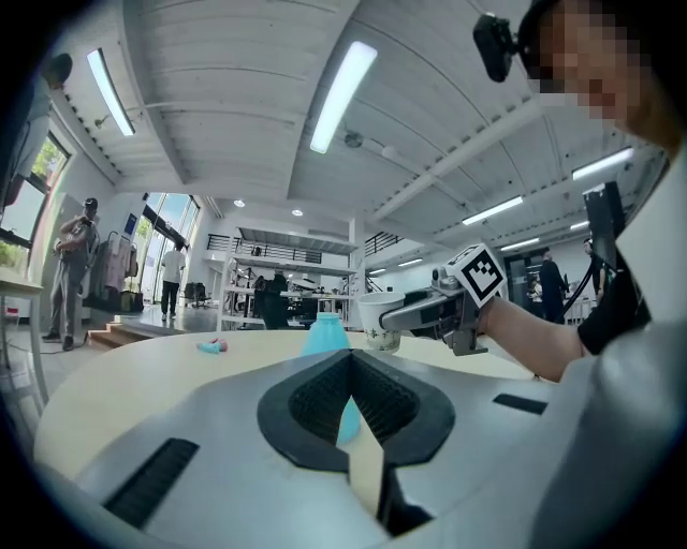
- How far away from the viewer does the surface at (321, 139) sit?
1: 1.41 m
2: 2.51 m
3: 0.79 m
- 1: 1.41 m
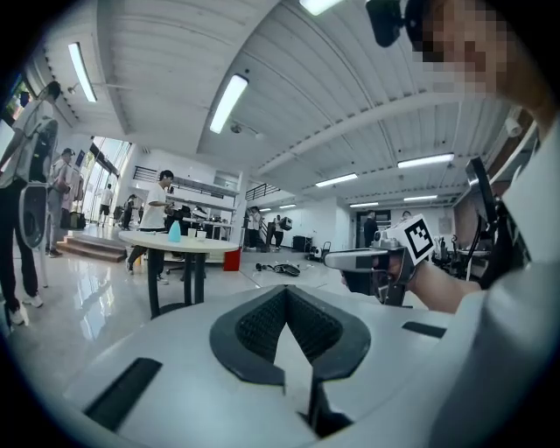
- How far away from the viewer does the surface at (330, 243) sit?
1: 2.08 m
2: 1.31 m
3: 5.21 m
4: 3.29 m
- 3: 5.21 m
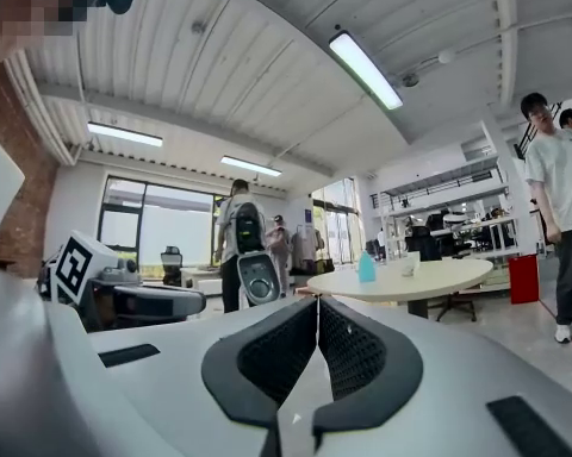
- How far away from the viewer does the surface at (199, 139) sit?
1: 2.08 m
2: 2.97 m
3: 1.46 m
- 2: 2.97 m
